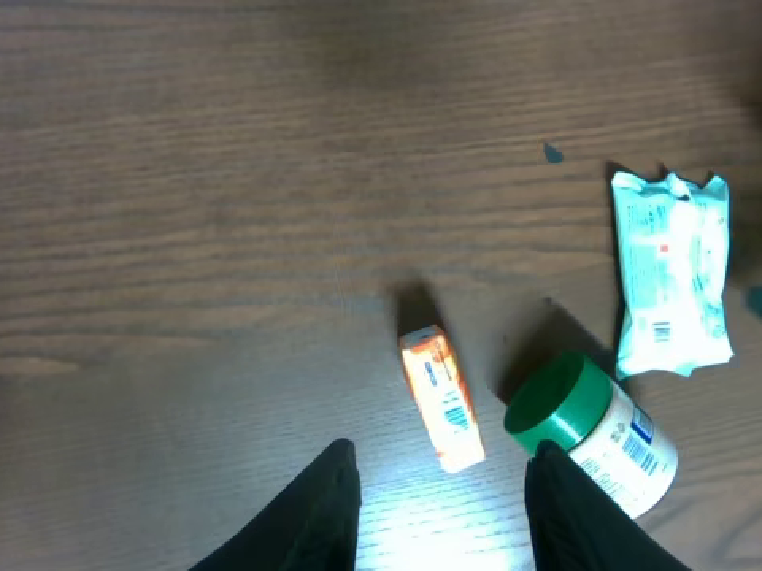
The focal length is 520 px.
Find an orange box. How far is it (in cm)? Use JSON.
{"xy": [443, 403], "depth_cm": 28.0}
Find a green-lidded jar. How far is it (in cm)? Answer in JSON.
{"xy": [586, 429], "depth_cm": 27.8}
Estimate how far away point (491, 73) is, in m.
0.331
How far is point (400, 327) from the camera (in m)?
0.327
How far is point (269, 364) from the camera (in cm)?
31.6
